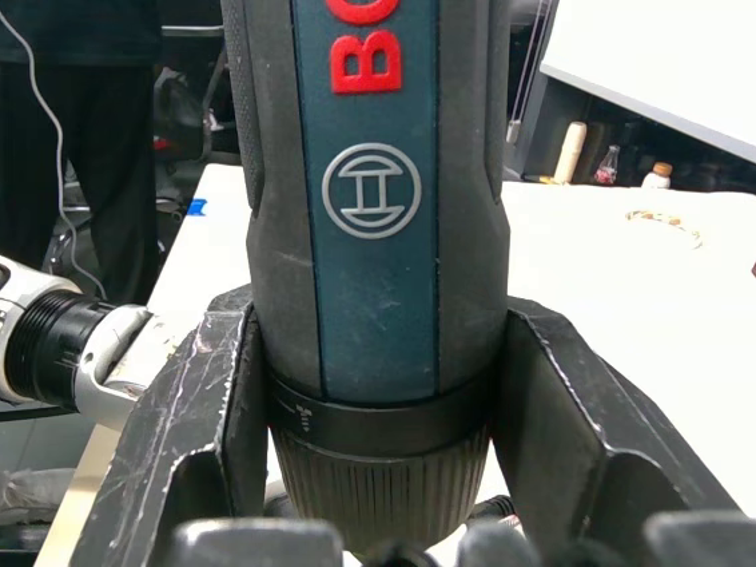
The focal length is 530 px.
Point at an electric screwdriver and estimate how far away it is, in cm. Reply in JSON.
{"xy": [367, 31], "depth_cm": 5.9}
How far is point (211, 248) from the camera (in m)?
0.52
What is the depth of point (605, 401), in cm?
6.1
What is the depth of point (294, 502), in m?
0.09
